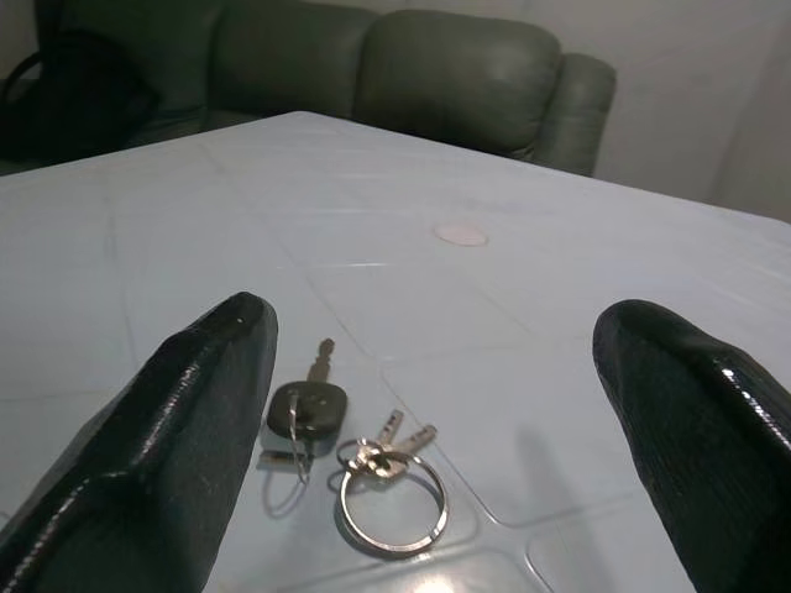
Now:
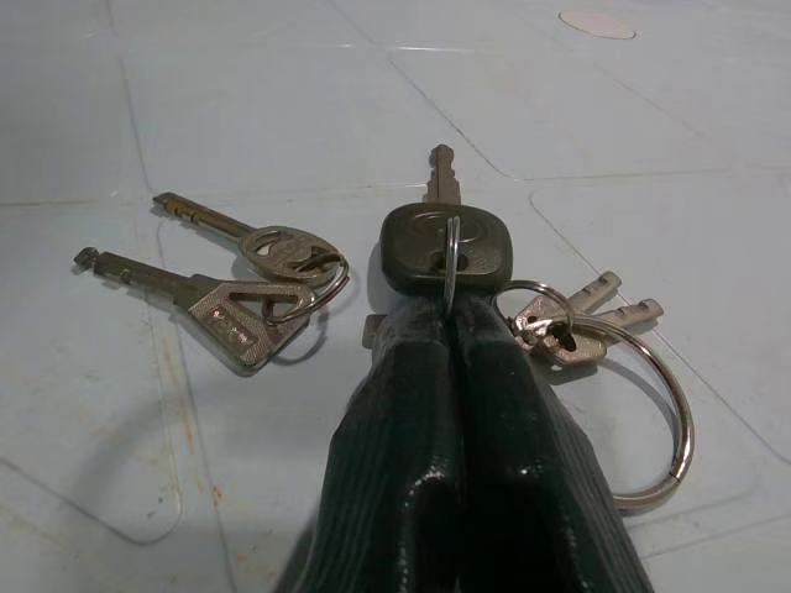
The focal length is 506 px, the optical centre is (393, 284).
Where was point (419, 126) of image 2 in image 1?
[318, 325]
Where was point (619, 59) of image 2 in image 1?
[471, 263]
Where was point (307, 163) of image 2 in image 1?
hidden
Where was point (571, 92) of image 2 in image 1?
[429, 292]
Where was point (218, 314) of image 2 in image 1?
hidden
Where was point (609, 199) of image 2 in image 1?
[433, 368]
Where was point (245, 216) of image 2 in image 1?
hidden
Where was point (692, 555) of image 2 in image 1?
[422, 564]
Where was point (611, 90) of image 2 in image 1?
[457, 289]
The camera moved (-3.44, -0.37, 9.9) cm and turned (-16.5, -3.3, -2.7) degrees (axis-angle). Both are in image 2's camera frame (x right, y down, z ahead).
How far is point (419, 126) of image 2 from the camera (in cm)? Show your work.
Match in image 1: (318, 325)
Lens distortion: small
Without the rotation = (318, 325) rotated by (16.5, 3.3, 2.7) degrees = (348, 175)
Parallax in x = 348 - 419 = -71 px
Pixels from centre = 348 - 393 = -45 px
Depth = (focal length × move right - pixels from centre × move ahead) / parallax = (506 × (-3.44) - (-45) × 9.9) / (-71) = (-1740.64 - (-445.5)) / (-71) = -1295.14 / (-71) = 18.2 cm
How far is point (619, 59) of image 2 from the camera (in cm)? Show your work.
Match in image 1: (471, 263)
Lens distortion: small
Without the rotation = (471, 263) rotated by (16.5, 3.3, 2.7) degrees = (511, 115)
Parallax in x = 511 - 619 = -108 px
Pixels from centre = 511 - 393 = 118 px
Depth = (focal length × move right - pixels from centre × move ahead) / parallax = (506 × (-3.44) - 118 × 9.9) / (-108) = (-1740.64 - 1168.2) / (-108) = -2908.84 / (-108) = 26.9 cm
